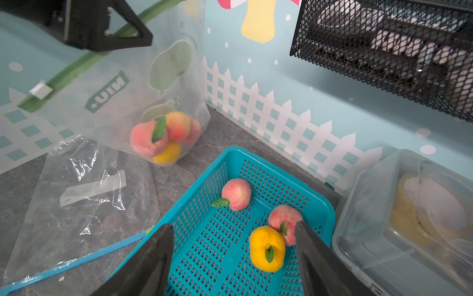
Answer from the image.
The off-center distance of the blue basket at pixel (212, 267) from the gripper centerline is 4 cm left.
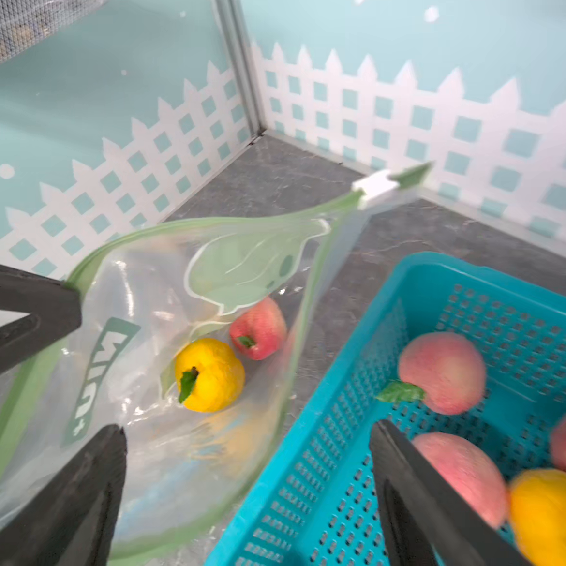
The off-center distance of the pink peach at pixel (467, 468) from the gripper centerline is 17 cm right.
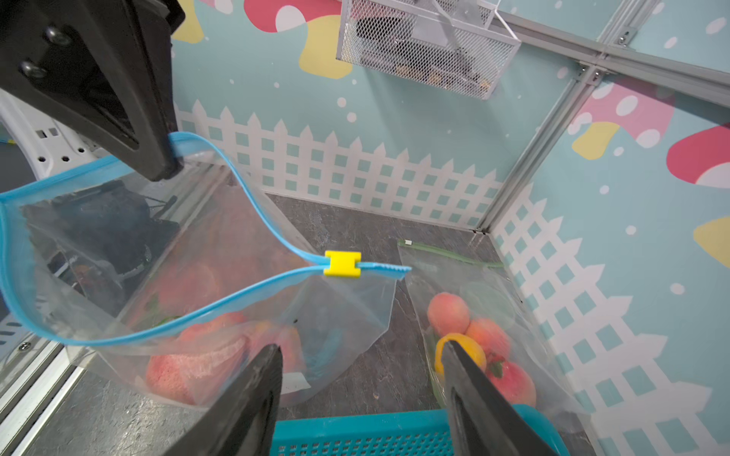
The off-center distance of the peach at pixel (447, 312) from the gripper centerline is 15 cm right.
